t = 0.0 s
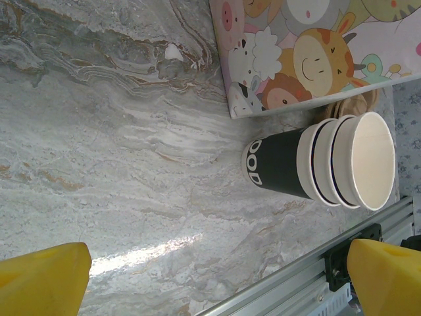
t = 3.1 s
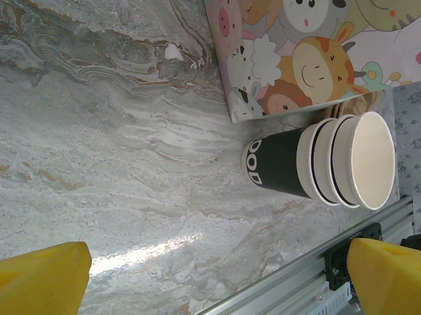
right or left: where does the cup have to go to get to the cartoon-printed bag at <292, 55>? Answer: left
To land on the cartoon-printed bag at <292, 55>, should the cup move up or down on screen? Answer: up
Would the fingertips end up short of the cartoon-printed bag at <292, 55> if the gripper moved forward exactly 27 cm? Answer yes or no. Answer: no
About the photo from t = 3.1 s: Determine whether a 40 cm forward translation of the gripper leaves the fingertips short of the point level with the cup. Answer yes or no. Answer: no
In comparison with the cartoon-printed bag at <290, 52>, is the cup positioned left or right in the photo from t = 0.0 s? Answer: right
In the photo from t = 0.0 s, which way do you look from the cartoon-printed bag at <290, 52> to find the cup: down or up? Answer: down
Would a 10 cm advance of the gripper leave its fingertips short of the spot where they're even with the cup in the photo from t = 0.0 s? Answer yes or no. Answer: yes
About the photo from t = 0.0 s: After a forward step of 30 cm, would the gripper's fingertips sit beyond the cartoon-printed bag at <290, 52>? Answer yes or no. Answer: yes
